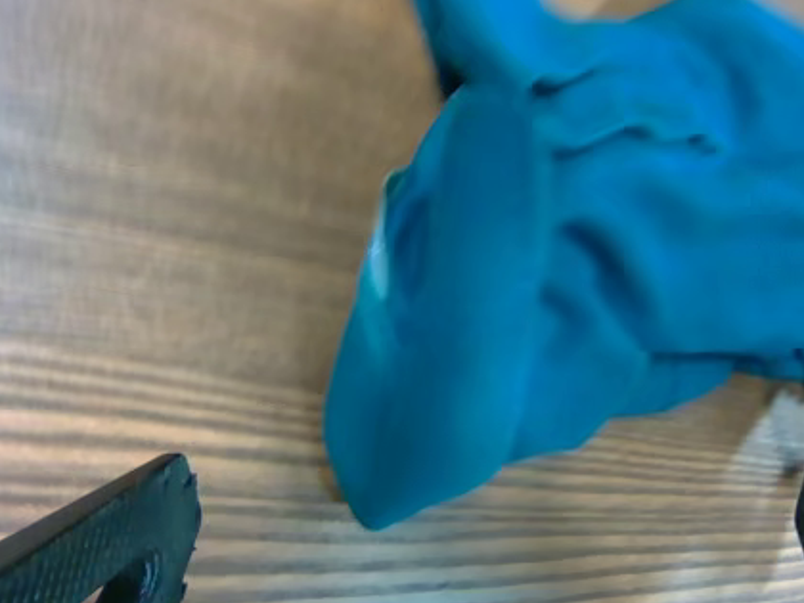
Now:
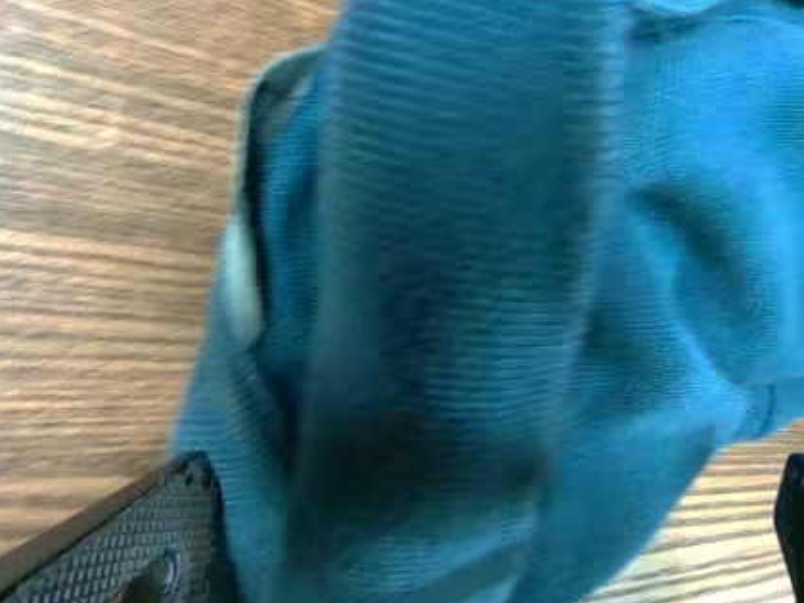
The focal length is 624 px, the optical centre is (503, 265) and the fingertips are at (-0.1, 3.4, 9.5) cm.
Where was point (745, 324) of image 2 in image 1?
[640, 311]
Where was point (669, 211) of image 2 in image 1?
[584, 240]
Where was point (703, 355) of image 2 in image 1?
[615, 325]
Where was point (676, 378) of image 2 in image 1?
[600, 337]
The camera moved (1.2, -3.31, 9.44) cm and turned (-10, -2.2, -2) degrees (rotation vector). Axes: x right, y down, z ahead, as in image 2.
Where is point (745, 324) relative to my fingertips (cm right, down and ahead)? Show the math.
Same point in image 1: (640, 311)
Lens distortion: small
With the camera's turn undone = (640, 311) rotated by (10, 2.2, 2) degrees = (666, 207)
Disparity in y = 207 - 324 = -117 px
Pixels from centre = 207 - 265 = -58 px
Depth = (focal length · move down - pixels from centre · move ahead) / disparity = (624 · (-3.31) - (-58) · 9.44) / (-117) = (-2065.44 - (-547.52)) / (-117) = -1517.92 / (-117) = 13.0 cm
Right of the camera = (x - centre x) · depth / focal length = (745 - 503) · 13.0 / 624 = 5.0 cm
Down from the camera = (y - centre y) · depth / focal length = (324 - 265) · 13.0 / 624 = 1.2 cm
From the fingertips = (right, down, depth) - fingertips = (5.0, 1.2, 13.0) - (-0.1, 3.4, 9.5) = (5.1, -2.2, 3.5) cm
Is that point where the fingertips would close? no
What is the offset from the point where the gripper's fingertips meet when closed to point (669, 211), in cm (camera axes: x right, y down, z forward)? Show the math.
Same point in image 1: (584, 240)
Lens distortion: small
With the camera's turn undone = (584, 240) rotated by (10, 2.2, 2) degrees = (613, 132)
Disparity in y = 132 - 211 = -79 px
Pixels from centre = 132 - 265 = -133 px
Depth = (focal length · move down - pixels from centre · move ahead) / disparity = (624 · (-3.31) - (-133) · 9.44) / (-79) = (-2065.44 - (-1255.52)) / (-79) = -809.92 / (-79) = 10.3 cm
Right of the camera = (x - centre x) · depth / focal length = (669 - 503) · 10.3 / 624 = 2.7 cm
Down from the camera = (y - centre y) · depth / focal length = (211 - 265) · 10.3 / 624 = -0.9 cm
From the fingertips = (right, down, depth) - fingertips = (2.7, -0.9, 10.3) - (-0.1, 3.4, 9.5) = (2.8, -4.3, 0.8) cm
Is that point where the fingertips would close? no
